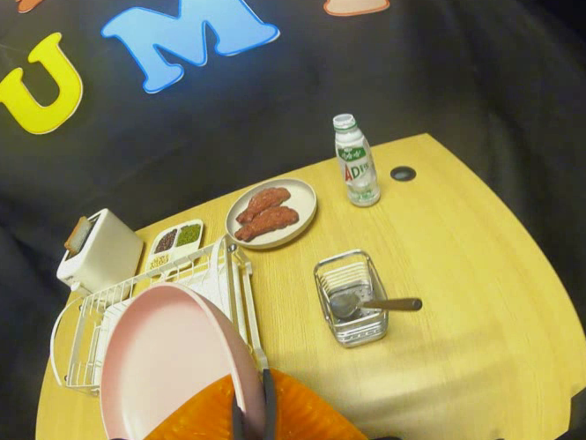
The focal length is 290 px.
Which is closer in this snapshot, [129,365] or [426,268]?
[129,365]

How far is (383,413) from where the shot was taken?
0.249 meters

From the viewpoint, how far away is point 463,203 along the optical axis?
480mm

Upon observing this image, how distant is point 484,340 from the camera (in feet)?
0.905

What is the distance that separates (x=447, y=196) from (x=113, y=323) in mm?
766

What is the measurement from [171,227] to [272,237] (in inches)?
13.03

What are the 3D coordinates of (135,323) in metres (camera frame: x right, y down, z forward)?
(-0.136, 0.099, 0.207)

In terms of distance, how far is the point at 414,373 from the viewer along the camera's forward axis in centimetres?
28.0

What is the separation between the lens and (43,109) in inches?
20.06

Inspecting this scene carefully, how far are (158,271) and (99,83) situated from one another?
0.563 m

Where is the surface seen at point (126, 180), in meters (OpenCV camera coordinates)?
(-0.466, -0.146, 0.722)

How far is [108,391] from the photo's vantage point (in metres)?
0.176

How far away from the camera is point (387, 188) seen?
59.3 centimetres

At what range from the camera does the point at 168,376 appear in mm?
177

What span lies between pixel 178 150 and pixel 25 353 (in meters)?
0.998

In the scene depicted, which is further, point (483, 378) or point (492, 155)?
point (492, 155)

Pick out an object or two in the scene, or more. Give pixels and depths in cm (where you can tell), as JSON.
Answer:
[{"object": "small divided dish", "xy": [175, 241], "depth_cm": 66.3}, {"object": "small wire basket", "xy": [352, 301]}, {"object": "pale wooden tabletop", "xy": [478, 283], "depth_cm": 34.7}, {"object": "white wire dish rack", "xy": [87, 318]}, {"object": "white toaster", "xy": [99, 252], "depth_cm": 54.5}, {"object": "bottle", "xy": [356, 161], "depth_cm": 48.4}]

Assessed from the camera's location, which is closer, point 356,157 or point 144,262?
point 356,157
